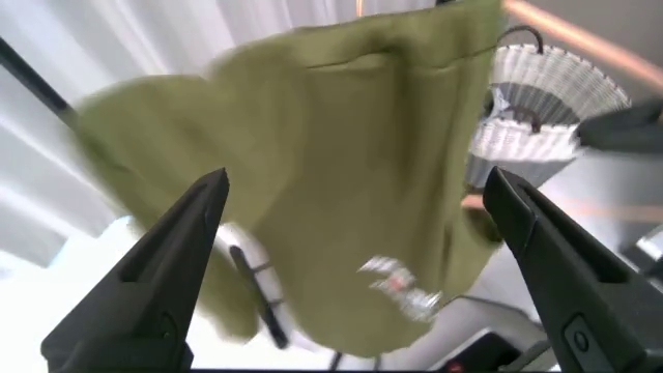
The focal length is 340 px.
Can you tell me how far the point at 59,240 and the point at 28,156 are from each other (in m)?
0.445

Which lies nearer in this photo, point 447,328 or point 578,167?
point 447,328

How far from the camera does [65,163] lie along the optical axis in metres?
1.065

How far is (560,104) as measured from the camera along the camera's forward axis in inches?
40.68

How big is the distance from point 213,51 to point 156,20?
0.636ft

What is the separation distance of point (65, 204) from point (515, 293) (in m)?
1.571

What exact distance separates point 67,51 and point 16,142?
1.087ft

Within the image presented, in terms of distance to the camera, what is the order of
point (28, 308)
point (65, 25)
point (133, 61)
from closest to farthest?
point (65, 25) < point (133, 61) < point (28, 308)

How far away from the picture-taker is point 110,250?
1322 millimetres

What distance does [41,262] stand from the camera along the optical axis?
4.179 ft

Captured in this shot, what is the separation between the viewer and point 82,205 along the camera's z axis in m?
1.239

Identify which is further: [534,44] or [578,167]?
[578,167]

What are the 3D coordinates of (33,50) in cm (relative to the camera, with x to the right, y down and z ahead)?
(-76.9, -35.6, 85.6)

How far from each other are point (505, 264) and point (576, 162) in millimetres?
526

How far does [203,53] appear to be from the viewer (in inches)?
43.34

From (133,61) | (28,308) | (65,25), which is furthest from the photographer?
(28,308)

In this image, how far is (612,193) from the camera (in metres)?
1.186

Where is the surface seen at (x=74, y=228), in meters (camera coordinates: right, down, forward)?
(-0.998, 0.157, 1.286)

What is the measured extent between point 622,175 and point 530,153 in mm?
602

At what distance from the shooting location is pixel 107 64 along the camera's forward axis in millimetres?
961

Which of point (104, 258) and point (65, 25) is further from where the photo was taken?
point (104, 258)

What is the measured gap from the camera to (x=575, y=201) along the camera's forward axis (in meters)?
1.188

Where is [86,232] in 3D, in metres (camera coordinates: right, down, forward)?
(-0.974, 0.178, 1.320)
